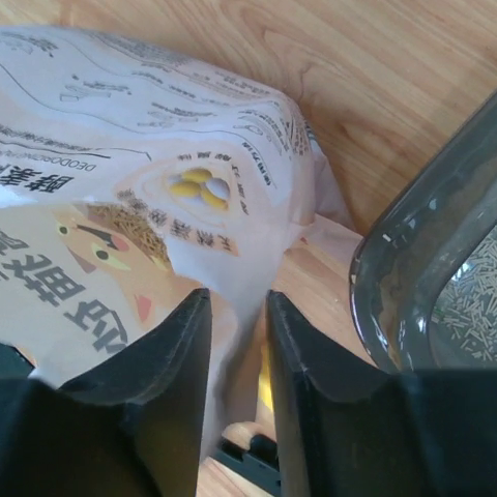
[request] Identify whether the litter box at <415, 258> is left or right of the gripper in the image.
[reply] right
[request] Estimate how much forward motion is left before the fingertips draw level with the litter box at <415, 258>.
[reply] about 4.2cm
